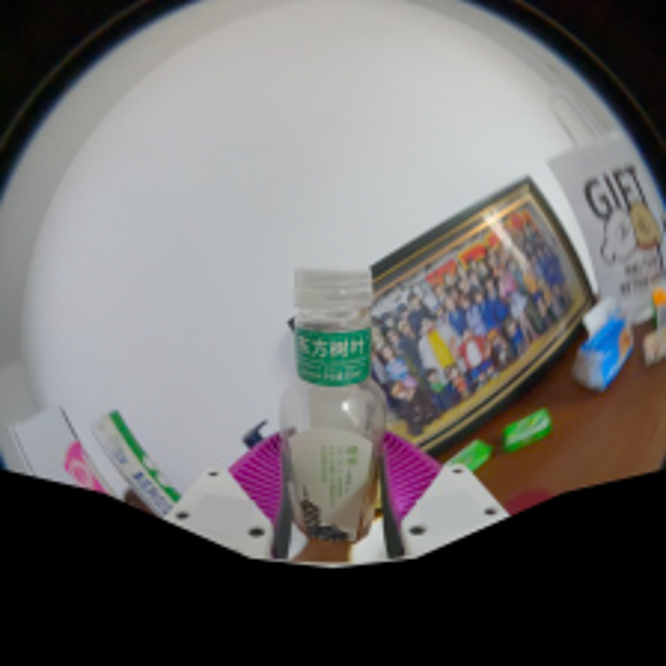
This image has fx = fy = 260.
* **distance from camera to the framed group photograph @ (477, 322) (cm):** 39.6
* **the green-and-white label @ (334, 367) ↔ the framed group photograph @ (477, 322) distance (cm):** 38.7
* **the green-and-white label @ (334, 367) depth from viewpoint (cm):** 9.7
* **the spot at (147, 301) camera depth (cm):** 49.0
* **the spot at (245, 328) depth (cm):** 49.0
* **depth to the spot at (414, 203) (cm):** 44.2
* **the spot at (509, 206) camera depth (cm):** 37.6
